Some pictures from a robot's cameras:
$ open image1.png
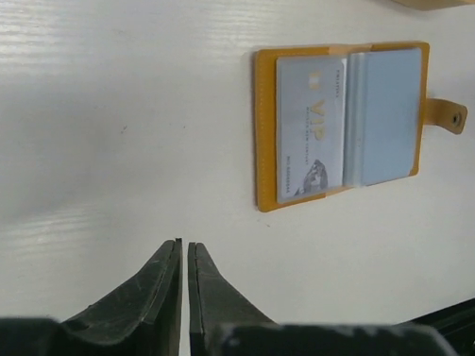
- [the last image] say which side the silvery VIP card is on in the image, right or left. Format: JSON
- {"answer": "right"}
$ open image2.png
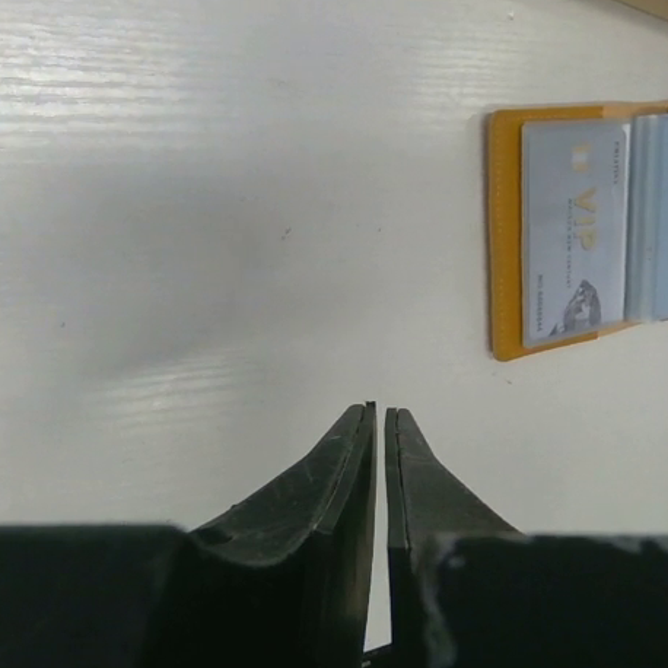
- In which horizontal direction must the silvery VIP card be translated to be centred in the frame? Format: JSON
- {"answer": "left"}
